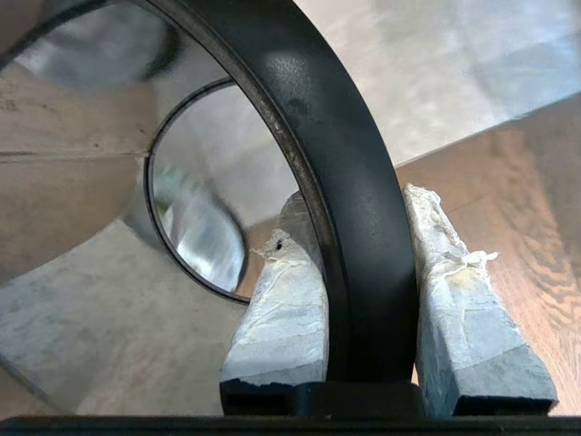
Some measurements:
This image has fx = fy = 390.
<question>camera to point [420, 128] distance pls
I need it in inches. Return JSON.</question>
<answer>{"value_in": 32.2}</answer>
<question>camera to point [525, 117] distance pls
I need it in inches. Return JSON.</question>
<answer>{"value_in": 31.9}</answer>
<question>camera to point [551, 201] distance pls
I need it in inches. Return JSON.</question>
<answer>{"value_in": 30.4}</answer>
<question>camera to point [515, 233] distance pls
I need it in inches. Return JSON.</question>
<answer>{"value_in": 30.4}</answer>
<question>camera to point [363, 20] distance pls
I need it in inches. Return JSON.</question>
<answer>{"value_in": 33.7}</answer>
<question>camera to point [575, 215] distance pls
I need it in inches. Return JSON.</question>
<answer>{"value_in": 30.1}</answer>
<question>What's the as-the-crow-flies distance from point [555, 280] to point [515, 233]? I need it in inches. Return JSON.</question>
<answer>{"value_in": 4.9}</answer>
